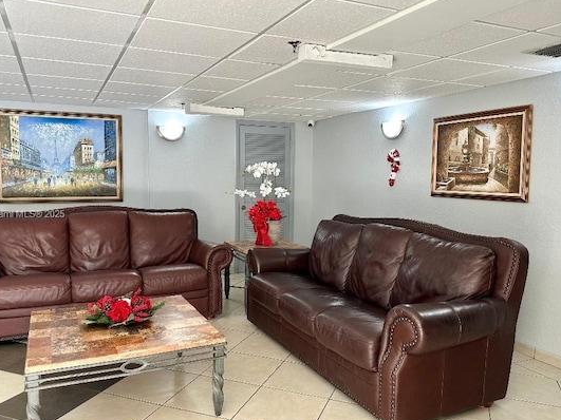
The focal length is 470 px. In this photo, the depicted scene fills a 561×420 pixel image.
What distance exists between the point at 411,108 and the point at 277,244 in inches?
74.1

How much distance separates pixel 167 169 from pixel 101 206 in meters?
1.04

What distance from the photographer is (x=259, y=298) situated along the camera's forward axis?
390cm

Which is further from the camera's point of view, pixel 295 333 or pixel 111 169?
pixel 111 169

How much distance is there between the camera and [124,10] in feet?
7.01

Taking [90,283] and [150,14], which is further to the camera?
[90,283]

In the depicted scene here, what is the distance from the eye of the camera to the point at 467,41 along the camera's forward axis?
262 centimetres

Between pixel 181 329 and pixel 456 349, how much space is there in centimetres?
153

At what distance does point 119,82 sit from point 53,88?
0.70 metres

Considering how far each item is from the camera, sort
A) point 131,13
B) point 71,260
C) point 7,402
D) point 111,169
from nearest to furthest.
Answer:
point 131,13
point 7,402
point 71,260
point 111,169

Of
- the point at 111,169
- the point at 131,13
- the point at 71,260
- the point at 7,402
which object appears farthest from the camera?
the point at 111,169

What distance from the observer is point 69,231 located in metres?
4.34

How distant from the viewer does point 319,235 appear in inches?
166

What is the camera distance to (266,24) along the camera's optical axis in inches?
92.6

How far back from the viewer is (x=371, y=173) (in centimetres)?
524

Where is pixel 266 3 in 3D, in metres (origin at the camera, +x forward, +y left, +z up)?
(2.06, 0.06, 0.90)

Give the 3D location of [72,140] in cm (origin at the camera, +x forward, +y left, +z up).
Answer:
(510, 228, 76)

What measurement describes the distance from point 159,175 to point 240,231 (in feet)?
4.34

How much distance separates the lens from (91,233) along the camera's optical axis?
4.37m

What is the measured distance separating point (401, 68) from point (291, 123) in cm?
323

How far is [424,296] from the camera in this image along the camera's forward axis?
9.83 feet

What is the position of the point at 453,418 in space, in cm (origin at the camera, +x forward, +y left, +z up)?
(265, -97, -117)

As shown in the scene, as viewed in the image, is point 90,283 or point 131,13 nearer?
point 131,13
